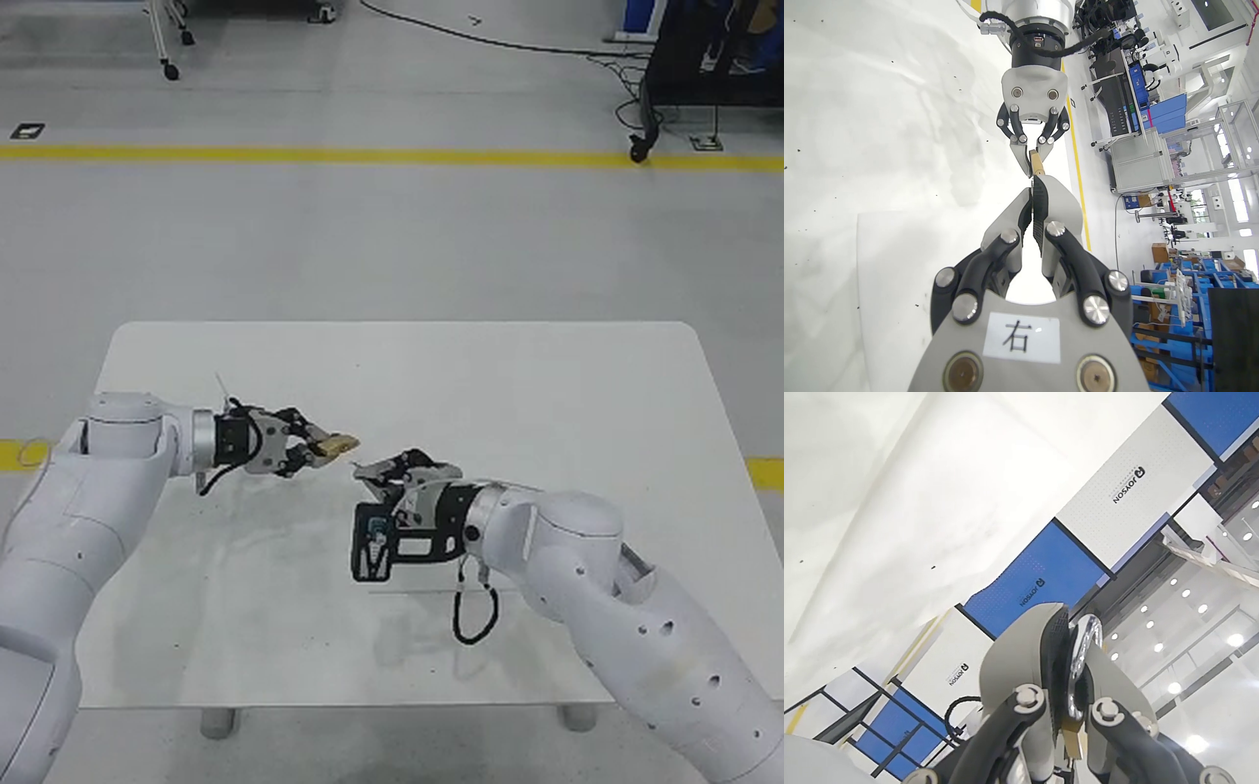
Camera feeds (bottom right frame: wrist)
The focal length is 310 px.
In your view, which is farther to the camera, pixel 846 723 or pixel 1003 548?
pixel 846 723

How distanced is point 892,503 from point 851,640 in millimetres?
175

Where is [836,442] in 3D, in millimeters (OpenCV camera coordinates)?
(-66, -52, 127)

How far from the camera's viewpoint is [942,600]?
0.466 meters

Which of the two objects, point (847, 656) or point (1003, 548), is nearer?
point (847, 656)

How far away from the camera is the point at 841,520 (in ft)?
0.534

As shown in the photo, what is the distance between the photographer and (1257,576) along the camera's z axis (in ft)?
25.991

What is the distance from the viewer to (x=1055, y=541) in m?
3.419

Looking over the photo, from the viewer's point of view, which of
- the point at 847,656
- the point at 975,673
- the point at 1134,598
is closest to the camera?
the point at 847,656

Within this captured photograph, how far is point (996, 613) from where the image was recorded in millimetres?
3873

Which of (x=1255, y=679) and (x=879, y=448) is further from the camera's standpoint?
(x=1255, y=679)

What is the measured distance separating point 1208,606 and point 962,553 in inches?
420.18

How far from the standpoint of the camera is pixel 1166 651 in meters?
9.358

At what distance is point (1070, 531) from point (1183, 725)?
760.3cm

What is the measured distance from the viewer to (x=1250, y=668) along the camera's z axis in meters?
7.373

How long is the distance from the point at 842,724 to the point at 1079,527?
263.8 cm

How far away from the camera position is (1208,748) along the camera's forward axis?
22.585ft

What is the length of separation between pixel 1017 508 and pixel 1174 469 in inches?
120.39

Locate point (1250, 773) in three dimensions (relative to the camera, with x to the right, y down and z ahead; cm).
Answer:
(532.0, 432.1, 573.1)

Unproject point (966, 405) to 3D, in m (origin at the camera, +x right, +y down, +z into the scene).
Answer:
(-0.026, -0.088, 0.166)

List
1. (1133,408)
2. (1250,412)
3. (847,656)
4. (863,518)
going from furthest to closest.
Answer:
(1250,412) → (1133,408) → (847,656) → (863,518)

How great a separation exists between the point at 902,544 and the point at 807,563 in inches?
2.61

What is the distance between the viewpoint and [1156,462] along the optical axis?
9.514 ft
